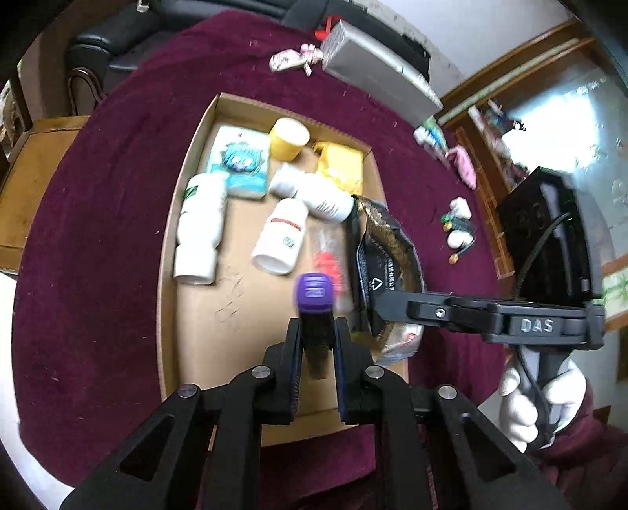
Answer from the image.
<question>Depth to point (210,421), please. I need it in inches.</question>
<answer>2.4</answer>
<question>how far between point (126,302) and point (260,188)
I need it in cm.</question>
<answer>14.3</answer>
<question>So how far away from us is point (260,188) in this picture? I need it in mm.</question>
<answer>197</answer>
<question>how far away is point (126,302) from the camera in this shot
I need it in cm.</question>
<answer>13.4</answer>
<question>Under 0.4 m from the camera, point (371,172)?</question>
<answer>Yes</answer>
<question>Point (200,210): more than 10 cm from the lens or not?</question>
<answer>Yes</answer>
